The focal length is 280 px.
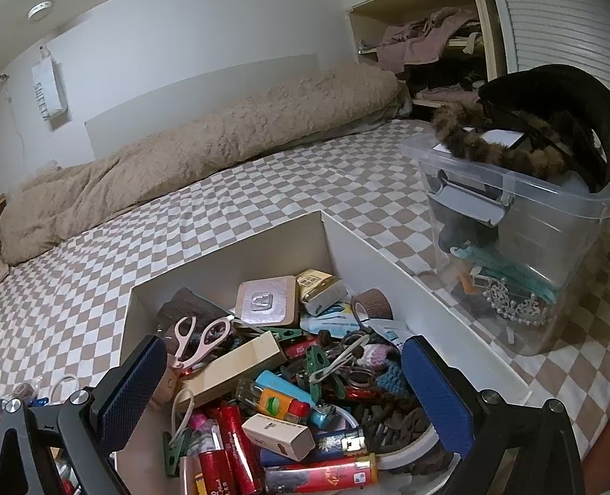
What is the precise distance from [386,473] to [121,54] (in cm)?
148.2

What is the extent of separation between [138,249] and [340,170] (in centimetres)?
56.9

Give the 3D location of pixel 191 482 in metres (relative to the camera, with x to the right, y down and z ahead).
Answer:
(-0.085, 0.184, 0.145)

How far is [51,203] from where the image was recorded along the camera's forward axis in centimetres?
74.4

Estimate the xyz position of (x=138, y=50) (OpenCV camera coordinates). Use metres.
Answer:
(-0.703, -0.878, 0.822)

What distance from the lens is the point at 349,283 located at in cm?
35.0

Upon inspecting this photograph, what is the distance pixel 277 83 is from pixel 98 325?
47.92 inches

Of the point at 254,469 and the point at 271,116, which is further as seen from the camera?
the point at 271,116

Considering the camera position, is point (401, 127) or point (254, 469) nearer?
point (254, 469)

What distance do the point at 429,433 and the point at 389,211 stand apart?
0.435 meters

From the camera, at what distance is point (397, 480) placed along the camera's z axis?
0.143 meters

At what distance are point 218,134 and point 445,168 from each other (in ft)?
2.748

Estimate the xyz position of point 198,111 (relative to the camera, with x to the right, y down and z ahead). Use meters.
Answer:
(-0.469, -0.620, 1.076)

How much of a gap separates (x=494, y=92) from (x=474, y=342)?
0.256 meters

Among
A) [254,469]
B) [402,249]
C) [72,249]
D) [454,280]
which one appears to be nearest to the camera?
[254,469]

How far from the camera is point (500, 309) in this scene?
0.826 ft

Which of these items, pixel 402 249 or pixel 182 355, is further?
pixel 402 249

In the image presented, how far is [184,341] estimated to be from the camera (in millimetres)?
264

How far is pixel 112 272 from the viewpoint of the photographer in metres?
0.538

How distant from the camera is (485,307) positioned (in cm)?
28.1

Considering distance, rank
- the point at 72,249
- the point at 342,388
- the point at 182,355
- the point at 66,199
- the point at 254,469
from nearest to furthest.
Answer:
1. the point at 254,469
2. the point at 342,388
3. the point at 182,355
4. the point at 72,249
5. the point at 66,199

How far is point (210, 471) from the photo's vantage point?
5.53 inches

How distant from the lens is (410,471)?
5.76 inches
